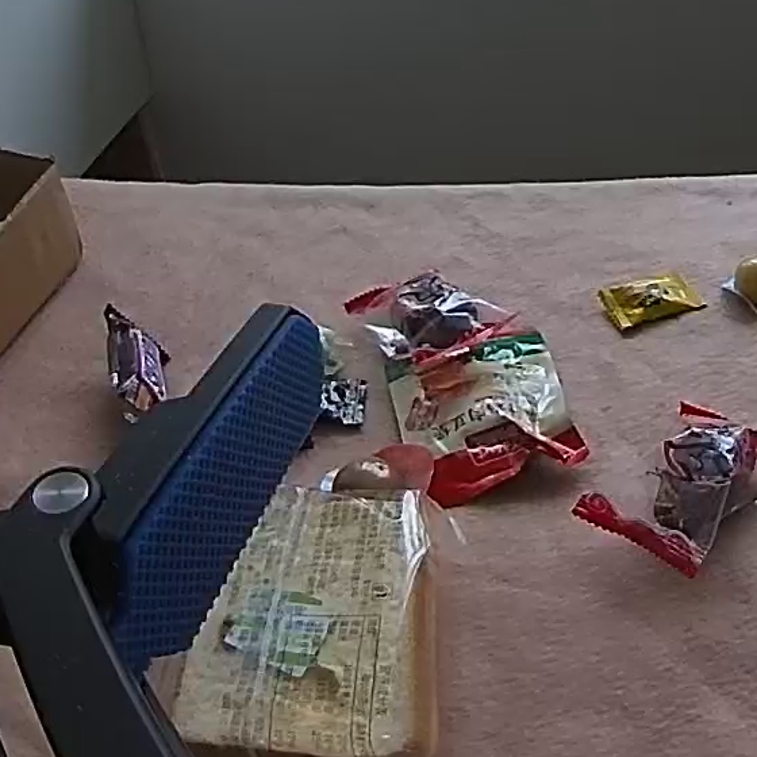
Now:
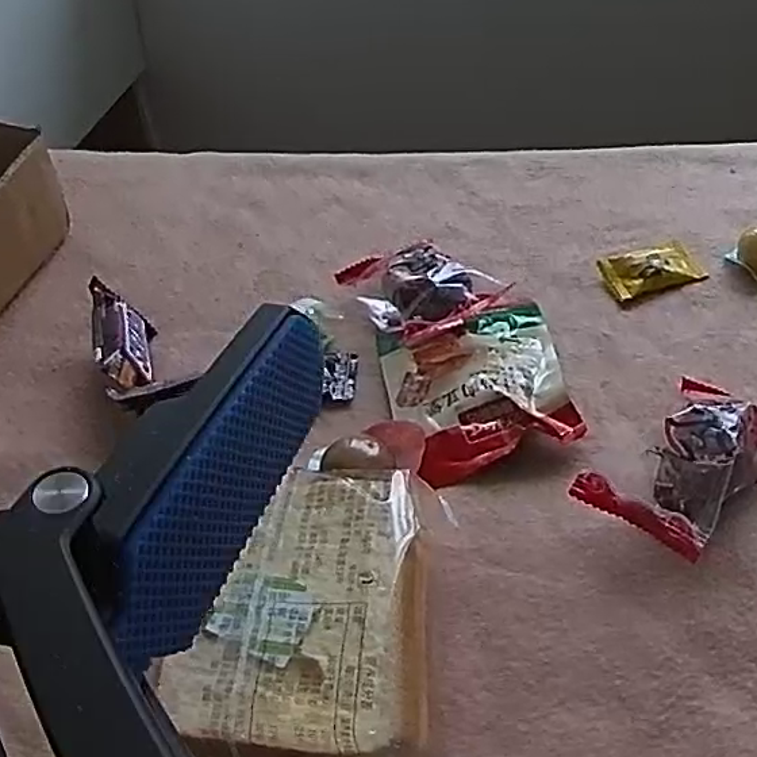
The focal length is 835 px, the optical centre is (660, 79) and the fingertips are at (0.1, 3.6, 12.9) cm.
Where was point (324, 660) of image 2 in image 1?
[339, 670]
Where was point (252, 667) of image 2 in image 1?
[270, 676]
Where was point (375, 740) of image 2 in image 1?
[388, 744]
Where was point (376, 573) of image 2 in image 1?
[389, 588]
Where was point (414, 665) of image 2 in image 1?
[425, 675]
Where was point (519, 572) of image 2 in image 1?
[524, 588]
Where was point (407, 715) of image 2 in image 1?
[419, 722]
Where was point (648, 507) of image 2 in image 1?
[648, 526]
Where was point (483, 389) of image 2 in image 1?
[489, 414]
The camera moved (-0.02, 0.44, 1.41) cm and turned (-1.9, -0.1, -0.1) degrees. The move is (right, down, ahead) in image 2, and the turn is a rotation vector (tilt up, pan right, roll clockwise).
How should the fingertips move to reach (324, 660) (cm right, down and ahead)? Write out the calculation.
Same point in image 1: (339, 670)
Lens distortion: too large to triangulate
Estimated depth ≈ 17.4 cm
Right of the camera ≈ -9.3 cm
Down from the camera ≈ 16.0 cm
From the fingertips = (right, down, depth) − fingertips = (-9.3, 16.0, 17.4) − (0.1, 3.6, 12.9) = (-9.4, 12.4, 4.5) cm
Would closing now pinch that exact spot? no
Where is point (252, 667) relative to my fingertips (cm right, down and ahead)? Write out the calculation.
Same point in image 1: (270, 676)
Lens distortion: too large to triangulate
Estimated depth ≈ 16.7 cm
Right of the camera ≈ -11.3 cm
Down from the camera ≈ 16.3 cm
From the fingertips = (right, down, depth) − fingertips = (-11.3, 16.3, 16.7) − (0.1, 3.6, 12.9) = (-11.4, 12.7, 3.8) cm
Would closing now pinch that exact spot? no
